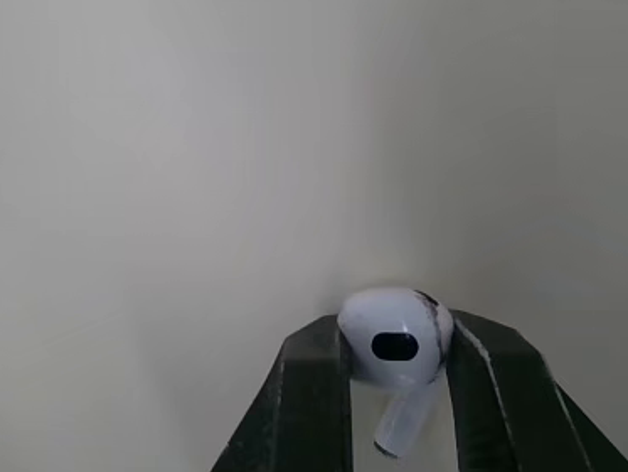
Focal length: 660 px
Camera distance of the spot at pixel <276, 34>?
About 102mm.
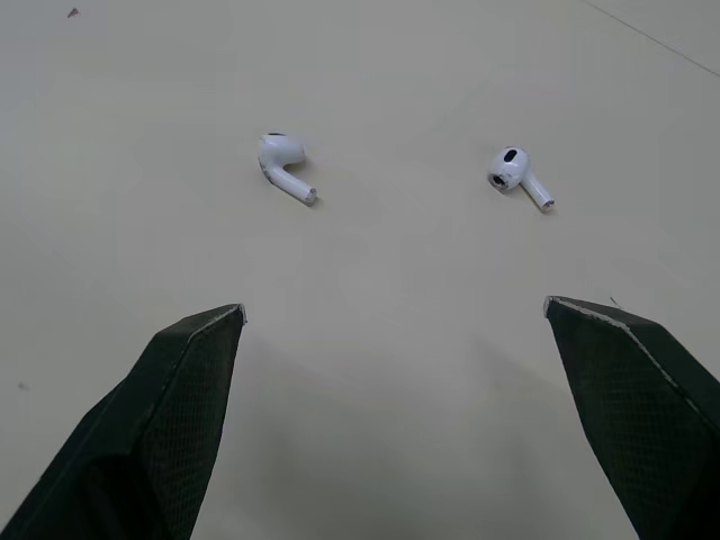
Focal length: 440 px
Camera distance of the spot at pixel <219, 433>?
About 86mm.
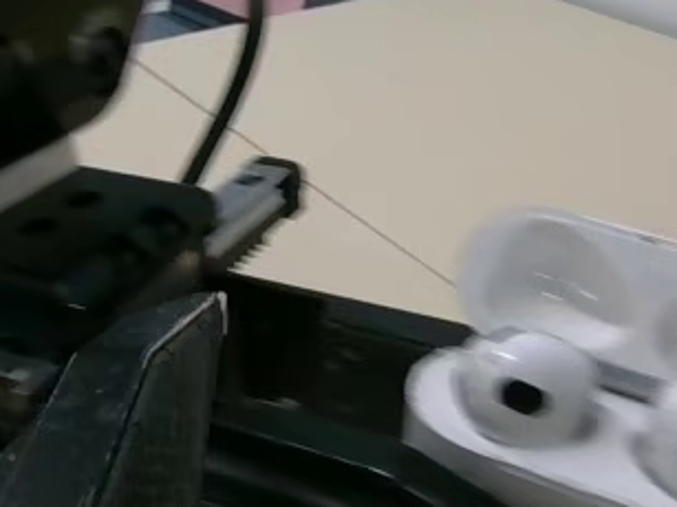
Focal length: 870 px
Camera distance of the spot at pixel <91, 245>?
About 131mm.
